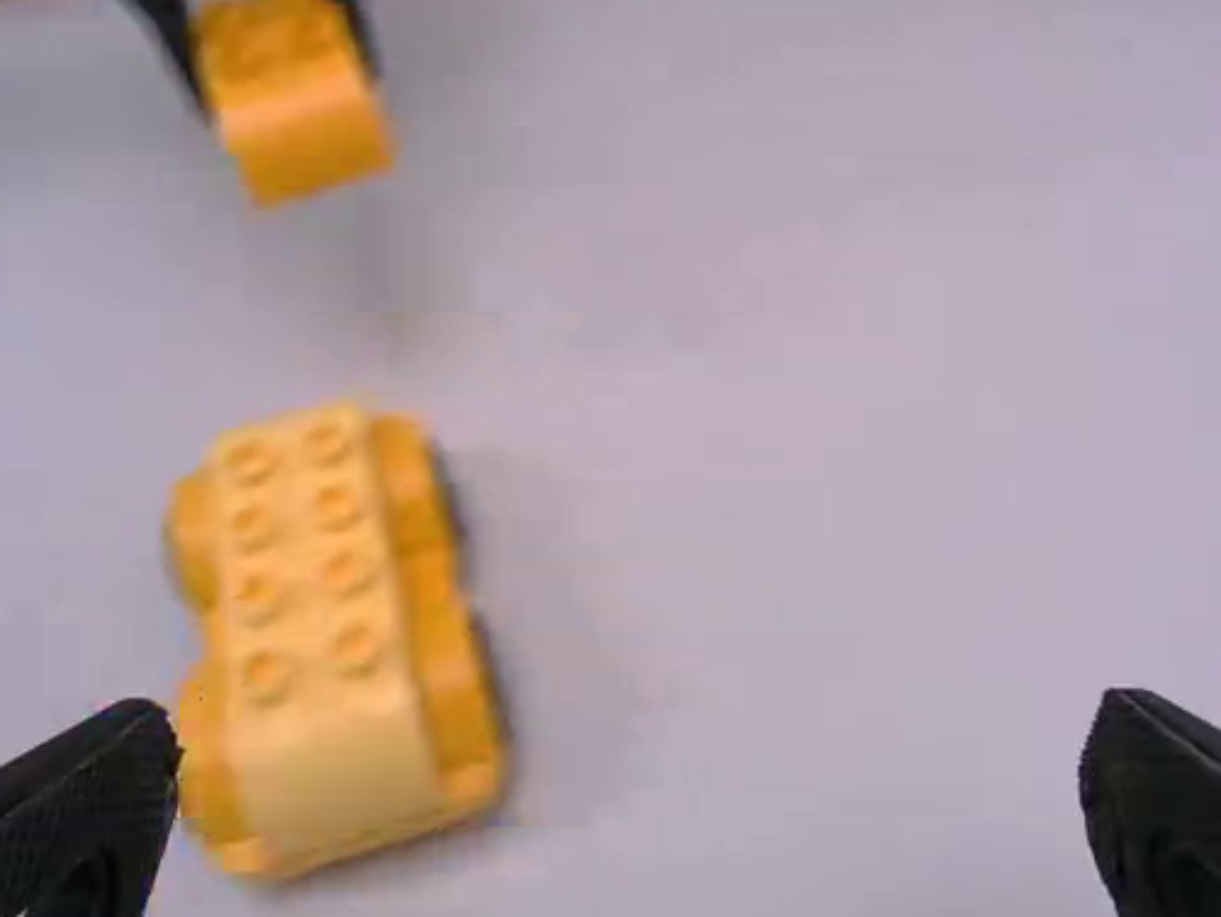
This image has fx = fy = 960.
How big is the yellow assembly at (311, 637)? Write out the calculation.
Physical size ≈ 9.0 cm
Opposite edges: (261, 424), (361, 850)
Size in pixels = sqrt((361 - 261)^2 + (850 - 424)^2) = 438 px
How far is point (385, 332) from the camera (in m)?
0.277
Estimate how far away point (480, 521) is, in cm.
23.6
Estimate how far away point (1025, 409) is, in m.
0.257
